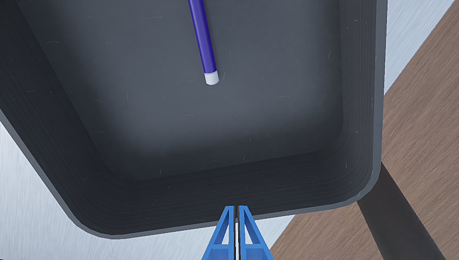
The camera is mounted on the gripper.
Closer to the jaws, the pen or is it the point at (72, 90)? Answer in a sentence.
It would be the pen.
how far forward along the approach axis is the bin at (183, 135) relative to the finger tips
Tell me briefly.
12.7 centimeters in the pointing direction.
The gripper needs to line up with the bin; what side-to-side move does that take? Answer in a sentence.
My estimate is 4.0 centimeters to the left.
